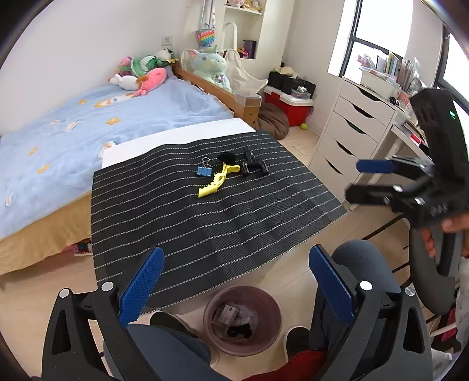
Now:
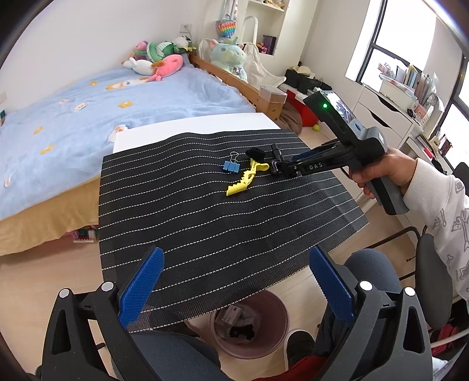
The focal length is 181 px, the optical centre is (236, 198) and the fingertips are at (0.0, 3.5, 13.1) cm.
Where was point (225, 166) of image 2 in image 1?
[199, 171]
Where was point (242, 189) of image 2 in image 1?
[213, 190]
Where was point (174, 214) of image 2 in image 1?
[153, 217]
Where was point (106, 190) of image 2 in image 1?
[96, 201]
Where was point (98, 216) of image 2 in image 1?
[91, 225]
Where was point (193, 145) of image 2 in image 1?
[171, 155]
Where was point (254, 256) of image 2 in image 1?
[224, 249]
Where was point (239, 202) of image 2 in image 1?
[211, 202]
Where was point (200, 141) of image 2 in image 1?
[178, 151]
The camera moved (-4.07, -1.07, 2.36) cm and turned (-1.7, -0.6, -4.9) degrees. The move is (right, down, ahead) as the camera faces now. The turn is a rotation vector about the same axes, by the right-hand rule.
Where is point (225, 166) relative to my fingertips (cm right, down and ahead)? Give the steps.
Match in image 1: (199, 171)
Lens distortion: small
Without the rotation = (199, 171) rotated by (1.7, 0.6, 4.9) degrees = (203, 163)
Shift in x = 203 − 225 = -22 px
Pixels from centre = 203 − 236 = -33 px
Depth = (focal length × move right − pixels from centre × move ahead) ÷ shift = (181 × (-4.07) − (-33) × 2.36) ÷ (-22) = (-736.67 − (-77.88)) ÷ (-22) = -658.79 ÷ (-22) = 29.9 cm
Right of the camera ≈ -1.9 cm
Down from the camera ≈ -5.5 cm
From the fingertips = (right, down, depth) − fingertips = (-1.9, -5.5, 29.9) − (0.0, 3.5, 13.1) = (-1.9, -9.0, 16.8) cm
Would the fingertips close on that exact spot? no
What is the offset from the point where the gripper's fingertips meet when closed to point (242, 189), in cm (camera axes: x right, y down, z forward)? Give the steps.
Match in image 1: (213, 190)
Lens distortion: small
Without the rotation = (213, 190) rotated by (1.7, 0.6, 4.9) degrees = (216, 183)
Shift in x = 216 − 242 = -26 px
Pixels from centre = 216 − 236 = -20 px
Depth = (focal length × move right − pixels from centre × move ahead) ÷ shift = (181 × (-4.07) − (-20) × 2.36) ÷ (-26) = (-736.67 − (-47.2)) ÷ (-26) = -689.47 ÷ (-26) = 26.5 cm
Right of the camera = (x − centre x) × depth ÷ focal length = (242 − 236) × 26.5 ÷ 181 = 0.9 cm
Down from the camera = (y − centre y) × depth ÷ focal length = (189 − 198) × 26.5 ÷ 181 = -1.3 cm
From the fingertips = (right, down, depth) − fingertips = (0.9, -1.3, 26.5) − (0.0, 3.5, 13.1) = (0.9, -4.8, 13.4) cm
Would the fingertips close on that exact spot? no
